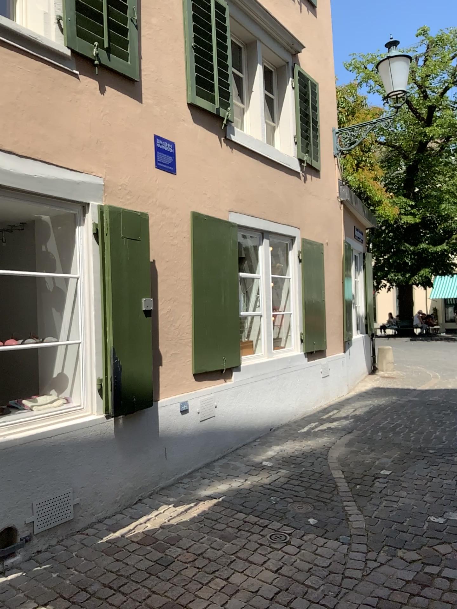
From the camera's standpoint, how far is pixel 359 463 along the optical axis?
453cm

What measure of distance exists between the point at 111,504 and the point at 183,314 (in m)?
1.65

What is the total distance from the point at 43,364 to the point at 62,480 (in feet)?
3.01

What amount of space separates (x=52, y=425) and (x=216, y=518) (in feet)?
4.21

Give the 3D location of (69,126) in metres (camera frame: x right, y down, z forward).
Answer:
(-1.10, -1.21, 3.51)

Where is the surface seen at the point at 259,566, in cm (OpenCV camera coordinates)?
(17, 151, 293)

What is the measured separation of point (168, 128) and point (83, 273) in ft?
5.36

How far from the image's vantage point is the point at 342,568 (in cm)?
289

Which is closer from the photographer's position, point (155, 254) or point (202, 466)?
point (155, 254)

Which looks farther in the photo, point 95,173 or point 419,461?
point 419,461

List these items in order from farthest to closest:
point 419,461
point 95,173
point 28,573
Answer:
point 419,461 → point 95,173 → point 28,573

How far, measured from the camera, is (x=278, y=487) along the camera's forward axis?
13.4 feet

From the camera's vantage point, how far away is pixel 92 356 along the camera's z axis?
3643 mm

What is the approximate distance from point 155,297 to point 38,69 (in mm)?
1816

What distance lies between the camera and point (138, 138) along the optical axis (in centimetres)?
409

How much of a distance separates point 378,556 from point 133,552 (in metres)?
1.46

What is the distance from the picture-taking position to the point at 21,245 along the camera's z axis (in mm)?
4121

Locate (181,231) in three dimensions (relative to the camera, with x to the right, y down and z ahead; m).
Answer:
(-0.43, -0.64, 4.52)

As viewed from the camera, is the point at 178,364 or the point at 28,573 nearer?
the point at 28,573

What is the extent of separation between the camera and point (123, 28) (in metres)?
3.93

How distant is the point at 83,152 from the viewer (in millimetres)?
3609

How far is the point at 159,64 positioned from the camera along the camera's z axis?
4.38 metres

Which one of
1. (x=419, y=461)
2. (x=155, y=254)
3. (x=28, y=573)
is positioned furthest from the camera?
(x=419, y=461)
